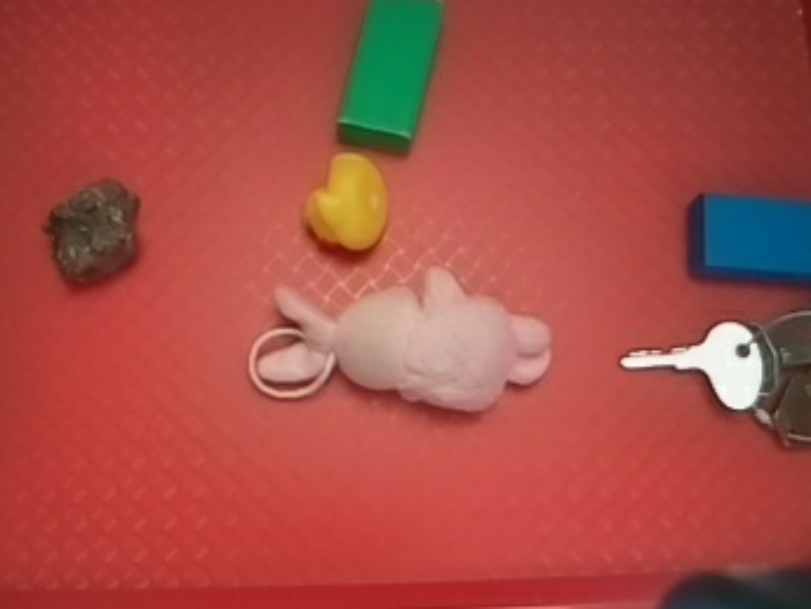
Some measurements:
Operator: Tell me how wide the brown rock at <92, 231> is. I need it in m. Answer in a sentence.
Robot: The real-world width of the brown rock at <92, 231> is close to 0.036 m.
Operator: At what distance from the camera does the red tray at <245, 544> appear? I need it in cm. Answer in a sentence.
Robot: From the lens, the red tray at <245, 544> is about 29.4 cm away.
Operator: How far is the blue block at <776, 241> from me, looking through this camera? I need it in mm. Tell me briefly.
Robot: The blue block at <776, 241> sits 293 mm from the camera.
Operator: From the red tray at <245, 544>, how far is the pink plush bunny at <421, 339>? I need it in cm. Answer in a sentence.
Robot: The vector from the red tray at <245, 544> to the pink plush bunny at <421, 339> has a length of 10.1 cm.
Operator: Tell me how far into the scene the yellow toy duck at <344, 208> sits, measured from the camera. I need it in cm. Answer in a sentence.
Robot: The estimated depth of the yellow toy duck at <344, 208> from the camera is 29.2 cm.
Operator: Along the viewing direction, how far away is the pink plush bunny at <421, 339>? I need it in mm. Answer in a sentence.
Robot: In camera coordinates, the pink plush bunny at <421, 339> has a depth of 281 mm.
